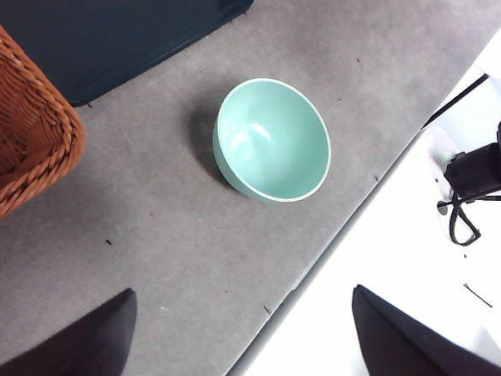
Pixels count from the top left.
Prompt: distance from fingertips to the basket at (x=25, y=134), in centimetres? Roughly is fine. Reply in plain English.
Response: It's 26 centimeters.

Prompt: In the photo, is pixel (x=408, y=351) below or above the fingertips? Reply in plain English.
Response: Pixel (x=408, y=351) appears below the fingertips in the photo.

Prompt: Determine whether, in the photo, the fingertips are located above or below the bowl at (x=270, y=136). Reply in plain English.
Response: In the photo, the fingertips are below the bowl at (x=270, y=136).

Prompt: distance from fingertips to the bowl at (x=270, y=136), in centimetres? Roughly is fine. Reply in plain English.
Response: It's 31 centimeters.

